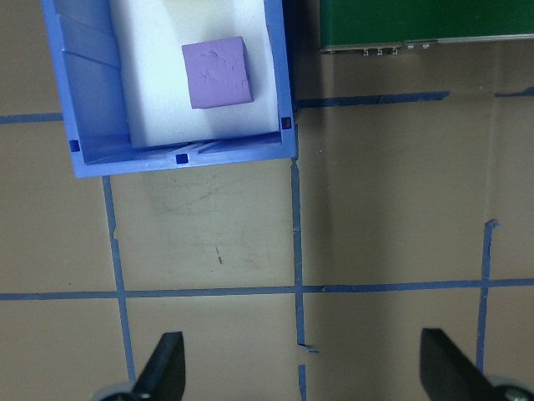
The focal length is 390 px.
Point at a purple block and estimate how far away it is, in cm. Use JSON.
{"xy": [217, 72], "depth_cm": 36.9}
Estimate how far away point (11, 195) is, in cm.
50.9
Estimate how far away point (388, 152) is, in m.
0.47
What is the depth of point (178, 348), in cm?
13.3
